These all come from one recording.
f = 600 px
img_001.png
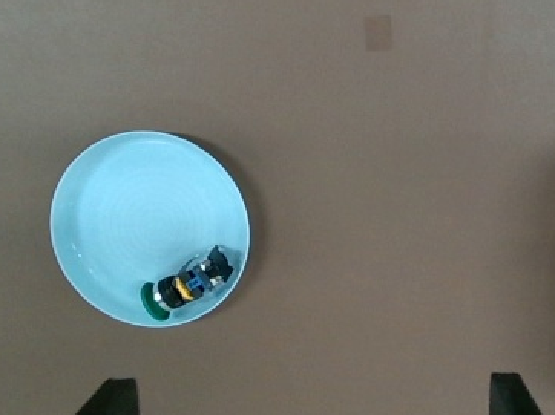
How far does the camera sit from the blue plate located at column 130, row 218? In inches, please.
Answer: approximately 22.9 inches
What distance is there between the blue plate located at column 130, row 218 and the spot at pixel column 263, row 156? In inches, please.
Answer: approximately 5.5 inches
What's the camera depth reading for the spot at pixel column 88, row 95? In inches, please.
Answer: approximately 22.3 inches
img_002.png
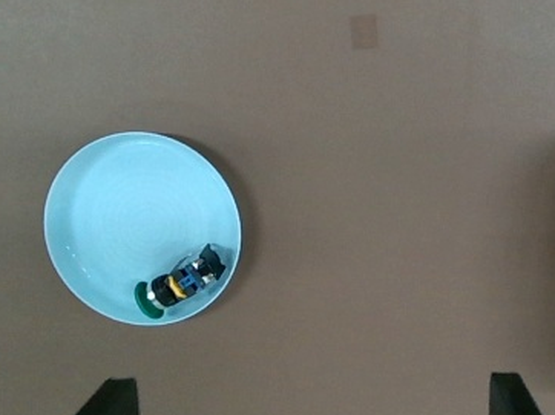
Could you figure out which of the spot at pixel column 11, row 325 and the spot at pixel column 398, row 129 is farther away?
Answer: the spot at pixel column 11, row 325
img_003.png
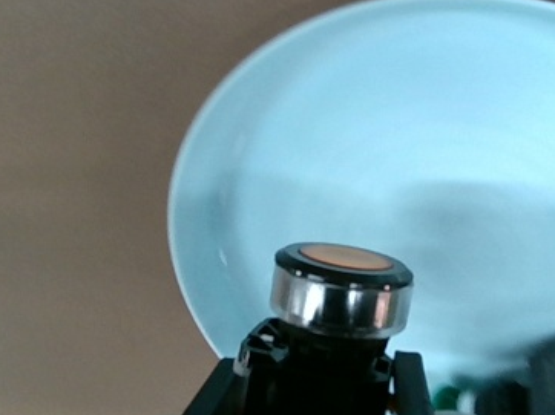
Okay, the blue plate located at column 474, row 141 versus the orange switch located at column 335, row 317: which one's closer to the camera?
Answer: the orange switch
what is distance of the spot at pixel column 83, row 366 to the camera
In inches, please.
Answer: approximately 11.8 inches
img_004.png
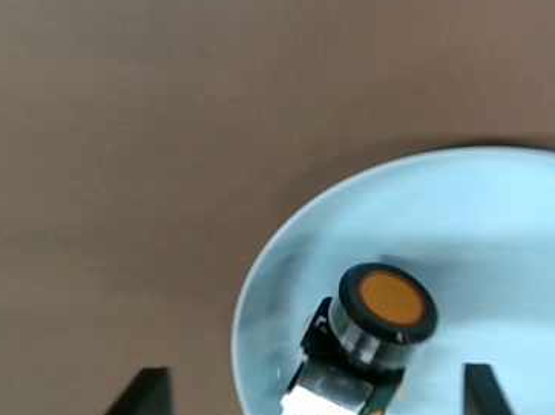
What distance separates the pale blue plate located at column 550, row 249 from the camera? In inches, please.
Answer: approximately 7.6 inches
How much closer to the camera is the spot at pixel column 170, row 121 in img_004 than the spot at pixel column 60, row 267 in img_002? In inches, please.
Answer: 14.5 inches
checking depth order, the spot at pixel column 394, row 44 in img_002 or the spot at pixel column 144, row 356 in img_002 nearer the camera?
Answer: the spot at pixel column 394, row 44 in img_002
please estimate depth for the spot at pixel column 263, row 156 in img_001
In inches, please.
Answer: approximately 21.6 inches
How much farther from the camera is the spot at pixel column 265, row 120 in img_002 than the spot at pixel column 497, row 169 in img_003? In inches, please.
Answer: 14.8 inches
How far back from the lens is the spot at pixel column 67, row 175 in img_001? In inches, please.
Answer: approximately 22.3 inches
